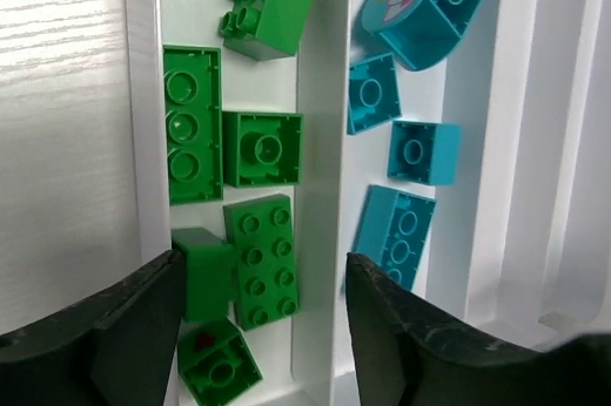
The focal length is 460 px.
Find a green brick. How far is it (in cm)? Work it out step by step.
Pixel: (259, 224)
Opposite edges: (256, 199), (271, 322)
Size in the image = √((271 − 256)² + (322 − 199)²) = 124 px
True size ≈ 6.3 cm
Distance = focal length × true size / size in the image = 460 × 6.3 / 124 = 23.4 cm
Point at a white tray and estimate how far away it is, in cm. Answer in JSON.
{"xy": [545, 247], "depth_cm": 31.3}
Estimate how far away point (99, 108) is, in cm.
18.3
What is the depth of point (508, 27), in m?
0.288
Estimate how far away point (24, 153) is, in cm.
17.3
